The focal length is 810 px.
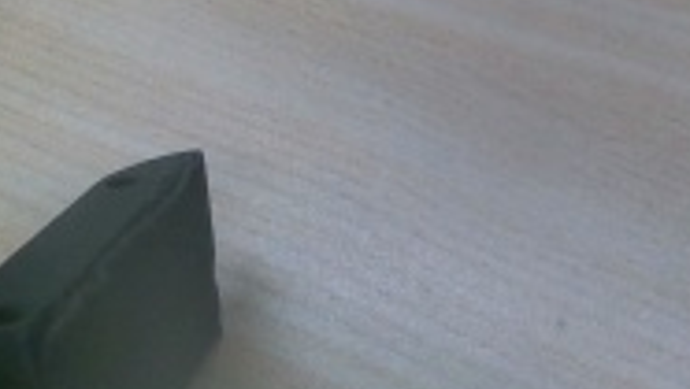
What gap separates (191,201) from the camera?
0.088 meters

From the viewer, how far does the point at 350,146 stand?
123 millimetres

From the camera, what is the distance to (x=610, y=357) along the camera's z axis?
0.343 feet

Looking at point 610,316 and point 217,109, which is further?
point 217,109

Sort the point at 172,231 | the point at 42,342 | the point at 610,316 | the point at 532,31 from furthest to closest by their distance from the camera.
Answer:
the point at 532,31, the point at 610,316, the point at 172,231, the point at 42,342

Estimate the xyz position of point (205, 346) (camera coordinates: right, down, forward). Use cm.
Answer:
(-1.7, 2.0, 10.9)

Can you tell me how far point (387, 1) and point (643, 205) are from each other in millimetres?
54

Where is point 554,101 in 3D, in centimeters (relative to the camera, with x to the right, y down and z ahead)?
(3.3, -1.4, 12.2)

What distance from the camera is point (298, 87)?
0.129m

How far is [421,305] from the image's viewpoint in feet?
0.364

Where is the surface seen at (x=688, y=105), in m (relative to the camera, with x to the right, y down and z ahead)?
(0.053, -0.014, 0.118)

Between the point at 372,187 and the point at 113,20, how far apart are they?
54mm

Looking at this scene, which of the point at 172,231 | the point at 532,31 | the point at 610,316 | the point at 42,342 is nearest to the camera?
the point at 42,342

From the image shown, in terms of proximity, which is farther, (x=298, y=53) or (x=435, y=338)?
(x=298, y=53)

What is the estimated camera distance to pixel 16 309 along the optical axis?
0.220 ft

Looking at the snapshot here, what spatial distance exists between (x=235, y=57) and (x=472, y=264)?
5.2cm

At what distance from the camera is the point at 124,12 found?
0.139 meters

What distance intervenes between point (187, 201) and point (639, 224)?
0.063 m

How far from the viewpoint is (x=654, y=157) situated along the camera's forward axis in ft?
0.379

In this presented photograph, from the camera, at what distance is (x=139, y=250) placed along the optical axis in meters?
0.078

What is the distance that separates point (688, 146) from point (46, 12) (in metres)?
0.107

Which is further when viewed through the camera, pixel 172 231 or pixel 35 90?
pixel 35 90
